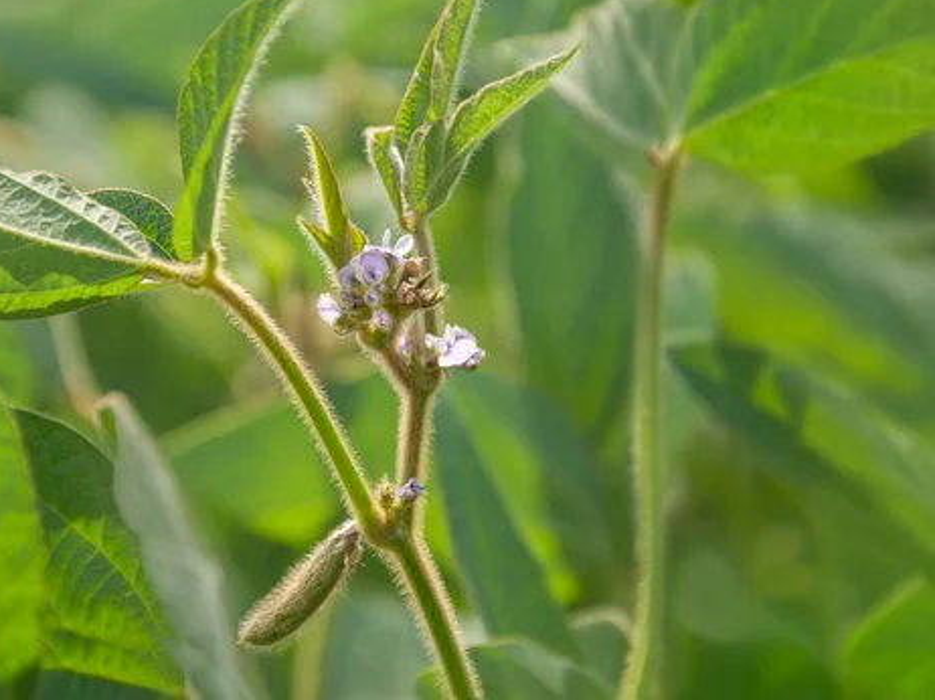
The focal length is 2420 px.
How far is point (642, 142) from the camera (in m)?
0.384
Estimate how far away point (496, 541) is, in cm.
37.0
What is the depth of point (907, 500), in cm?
39.7
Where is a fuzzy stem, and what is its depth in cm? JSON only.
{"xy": [304, 399], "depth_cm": 30.8}
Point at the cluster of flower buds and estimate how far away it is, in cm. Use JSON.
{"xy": [393, 302], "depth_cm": 30.8}
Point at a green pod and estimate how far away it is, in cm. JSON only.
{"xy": [304, 589], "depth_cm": 31.2}
